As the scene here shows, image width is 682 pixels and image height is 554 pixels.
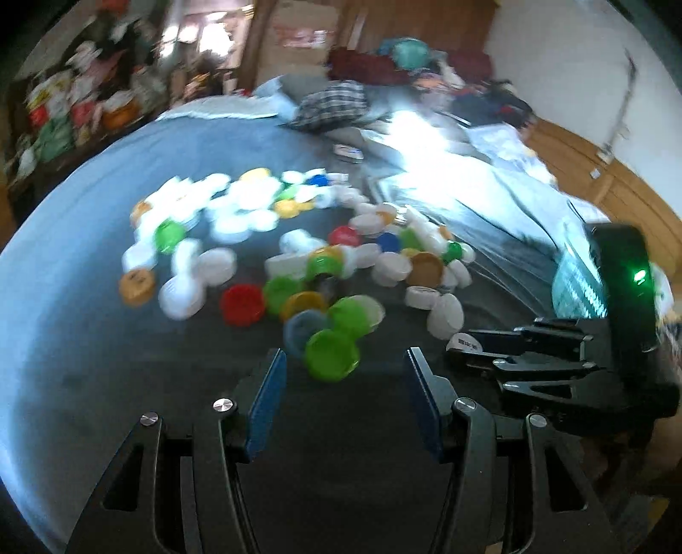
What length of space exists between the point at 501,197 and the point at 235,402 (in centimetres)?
74.1

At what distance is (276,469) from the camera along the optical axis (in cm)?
10.6

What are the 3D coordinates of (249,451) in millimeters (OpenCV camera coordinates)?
(-27, 48, 62)

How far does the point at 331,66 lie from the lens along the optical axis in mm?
1150

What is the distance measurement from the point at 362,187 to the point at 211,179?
0.253m

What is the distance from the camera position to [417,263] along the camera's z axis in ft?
0.817

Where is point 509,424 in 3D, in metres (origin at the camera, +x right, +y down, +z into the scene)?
(0.056, 0.045, 0.065)

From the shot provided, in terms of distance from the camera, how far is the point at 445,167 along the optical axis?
1.982 feet

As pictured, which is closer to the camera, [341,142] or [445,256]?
[445,256]

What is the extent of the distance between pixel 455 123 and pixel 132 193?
3.690 feet

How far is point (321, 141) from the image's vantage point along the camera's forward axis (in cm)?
61.2

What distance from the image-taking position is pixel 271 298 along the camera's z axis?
0.175m

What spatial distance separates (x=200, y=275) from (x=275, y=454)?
13.5 cm

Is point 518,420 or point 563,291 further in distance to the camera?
point 563,291

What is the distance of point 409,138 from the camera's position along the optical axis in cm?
68.5

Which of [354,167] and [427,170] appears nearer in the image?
[354,167]

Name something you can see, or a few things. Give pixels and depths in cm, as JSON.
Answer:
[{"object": "blurred green cap", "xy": [331, 355], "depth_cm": 15.0}]

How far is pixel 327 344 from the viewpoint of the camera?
5.98 inches
